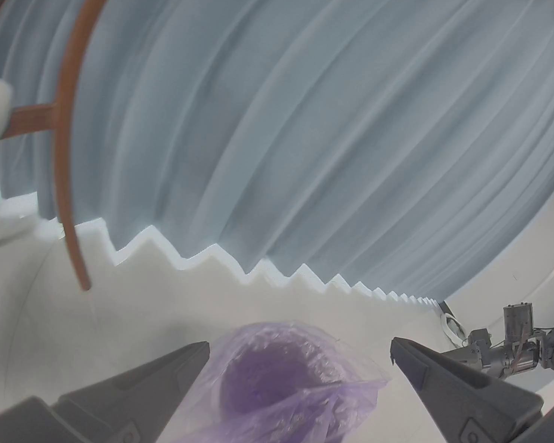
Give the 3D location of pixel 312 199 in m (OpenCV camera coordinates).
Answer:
(0.110, -0.068, 0.594)

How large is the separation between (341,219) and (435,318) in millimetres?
1745

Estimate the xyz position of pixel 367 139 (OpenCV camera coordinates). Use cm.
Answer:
(24.2, -23.4, 48.3)

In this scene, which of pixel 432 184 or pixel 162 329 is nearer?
pixel 162 329

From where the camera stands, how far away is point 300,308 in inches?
25.92

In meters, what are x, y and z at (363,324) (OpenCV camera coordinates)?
(0.399, 0.477, 0.760)

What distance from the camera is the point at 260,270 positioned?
0.704 metres

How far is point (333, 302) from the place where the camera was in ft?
2.544

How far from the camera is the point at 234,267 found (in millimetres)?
643

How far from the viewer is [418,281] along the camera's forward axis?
3.548 ft

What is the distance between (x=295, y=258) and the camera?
656 mm

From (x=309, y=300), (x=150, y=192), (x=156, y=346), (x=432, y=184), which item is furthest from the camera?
(x=309, y=300)

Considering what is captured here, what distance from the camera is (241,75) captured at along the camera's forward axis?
336 millimetres

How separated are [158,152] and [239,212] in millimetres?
274

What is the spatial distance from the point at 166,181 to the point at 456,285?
2.390 m

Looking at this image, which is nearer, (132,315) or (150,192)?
(132,315)

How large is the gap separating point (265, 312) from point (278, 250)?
0.220 metres

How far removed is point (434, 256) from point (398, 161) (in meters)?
0.832

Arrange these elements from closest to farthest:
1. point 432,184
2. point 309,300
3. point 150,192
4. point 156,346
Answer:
point 156,346 < point 150,192 < point 432,184 < point 309,300

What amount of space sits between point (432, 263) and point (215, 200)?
4.124ft

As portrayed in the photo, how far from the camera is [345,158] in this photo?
52.4 cm

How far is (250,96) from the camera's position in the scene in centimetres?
34.2

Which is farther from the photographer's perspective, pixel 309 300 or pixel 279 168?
pixel 309 300
